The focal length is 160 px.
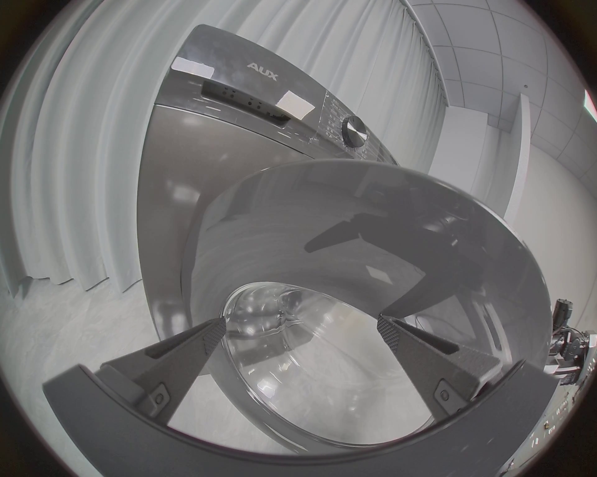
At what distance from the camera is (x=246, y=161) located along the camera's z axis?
203 millimetres

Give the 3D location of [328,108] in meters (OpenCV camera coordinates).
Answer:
(0.052, -0.213, 0.219)

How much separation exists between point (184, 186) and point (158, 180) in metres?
0.035

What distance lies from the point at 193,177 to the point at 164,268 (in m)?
0.148

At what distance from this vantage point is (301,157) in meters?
0.241

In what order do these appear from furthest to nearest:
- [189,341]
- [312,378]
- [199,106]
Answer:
1. [312,378]
2. [199,106]
3. [189,341]

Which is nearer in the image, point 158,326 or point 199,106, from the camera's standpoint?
point 199,106

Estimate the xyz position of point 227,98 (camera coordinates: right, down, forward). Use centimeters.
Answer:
(-8.6, -17.1, 14.8)

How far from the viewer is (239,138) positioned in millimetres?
182

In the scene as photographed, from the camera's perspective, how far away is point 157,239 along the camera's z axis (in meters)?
0.183

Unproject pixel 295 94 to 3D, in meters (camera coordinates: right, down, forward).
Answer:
(-0.002, -0.204, 0.181)

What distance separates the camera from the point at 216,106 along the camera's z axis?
0.147m

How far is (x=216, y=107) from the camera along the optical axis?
0.147 metres

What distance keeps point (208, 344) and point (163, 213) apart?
18.6cm

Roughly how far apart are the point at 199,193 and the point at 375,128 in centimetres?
123.6

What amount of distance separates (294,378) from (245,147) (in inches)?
30.31

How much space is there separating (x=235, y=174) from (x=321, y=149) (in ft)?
0.475

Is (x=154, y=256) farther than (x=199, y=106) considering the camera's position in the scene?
Yes

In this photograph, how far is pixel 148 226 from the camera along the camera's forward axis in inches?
6.62

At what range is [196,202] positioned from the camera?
7.65 inches

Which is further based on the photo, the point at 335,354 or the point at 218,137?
the point at 335,354

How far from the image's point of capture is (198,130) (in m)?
0.152

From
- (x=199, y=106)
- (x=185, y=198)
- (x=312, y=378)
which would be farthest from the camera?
(x=312, y=378)
